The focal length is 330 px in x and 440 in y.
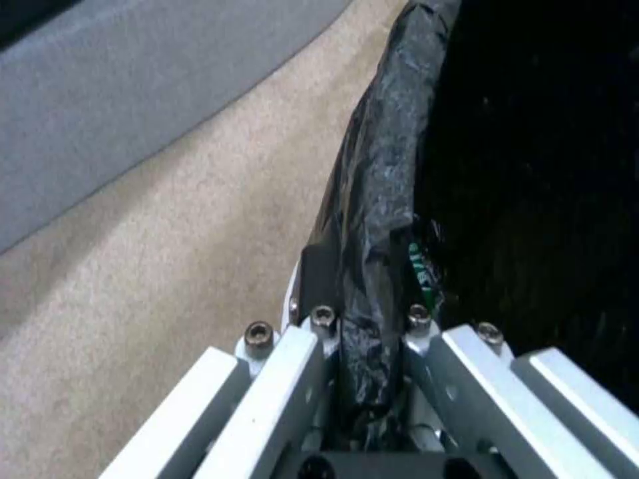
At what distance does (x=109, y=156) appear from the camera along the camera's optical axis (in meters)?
0.451

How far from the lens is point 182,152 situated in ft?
1.686

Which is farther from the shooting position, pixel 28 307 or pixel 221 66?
pixel 221 66

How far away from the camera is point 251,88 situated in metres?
0.578

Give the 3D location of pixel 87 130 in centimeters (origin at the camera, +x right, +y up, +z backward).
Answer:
(-29.6, 10.6, -41.0)

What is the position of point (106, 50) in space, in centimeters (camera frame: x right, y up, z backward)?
(-25.1, 16.8, -37.9)

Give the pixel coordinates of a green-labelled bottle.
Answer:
[421, 269]

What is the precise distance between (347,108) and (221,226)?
27.9 centimetres

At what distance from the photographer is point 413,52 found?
0.113 meters

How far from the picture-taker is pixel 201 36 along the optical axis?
45.7cm

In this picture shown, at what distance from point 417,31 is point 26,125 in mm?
439

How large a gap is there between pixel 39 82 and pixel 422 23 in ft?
1.370

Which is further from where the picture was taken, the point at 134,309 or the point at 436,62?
the point at 134,309

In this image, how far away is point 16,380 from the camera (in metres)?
0.364

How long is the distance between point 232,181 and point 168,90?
0.427ft

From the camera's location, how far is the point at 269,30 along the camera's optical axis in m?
0.543

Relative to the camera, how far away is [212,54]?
48.4 cm

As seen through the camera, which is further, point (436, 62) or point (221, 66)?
point (221, 66)
